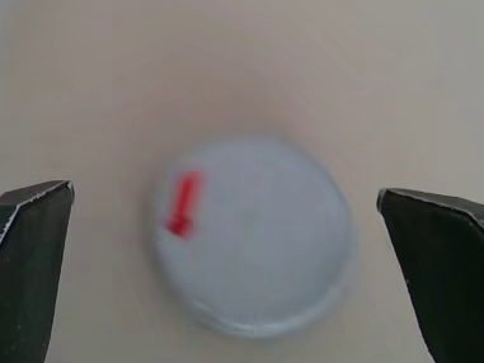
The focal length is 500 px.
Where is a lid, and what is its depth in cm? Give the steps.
Pixel: (255, 234)
Edge pixels: (253, 135), (253, 336)
Size in the image = 336 - 135 = 201 px
Real size ≈ 5.8 cm
Distance from the camera = focal length × real size / size in the image = 500 × 5.8 / 201 = 14.4 cm
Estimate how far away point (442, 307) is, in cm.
8.2
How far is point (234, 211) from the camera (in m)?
0.142
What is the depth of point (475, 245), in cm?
7.2
